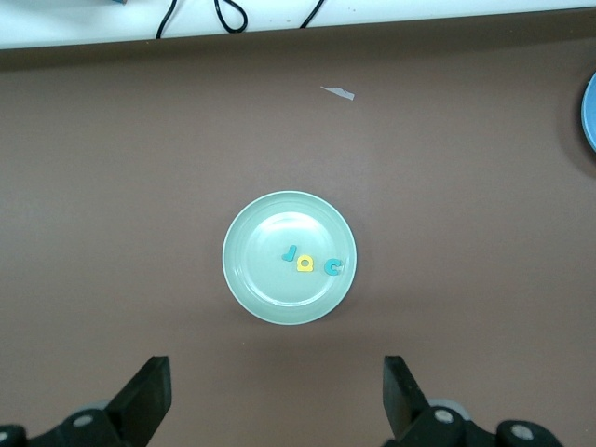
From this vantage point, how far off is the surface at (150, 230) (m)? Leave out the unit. 0.564
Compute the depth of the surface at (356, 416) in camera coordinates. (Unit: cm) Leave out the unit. 54.4
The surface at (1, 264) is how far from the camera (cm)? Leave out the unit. 57.1
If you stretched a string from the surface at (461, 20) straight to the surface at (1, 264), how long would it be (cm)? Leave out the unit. 82.1
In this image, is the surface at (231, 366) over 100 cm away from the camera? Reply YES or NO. NO
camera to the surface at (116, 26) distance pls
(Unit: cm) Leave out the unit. 57.2
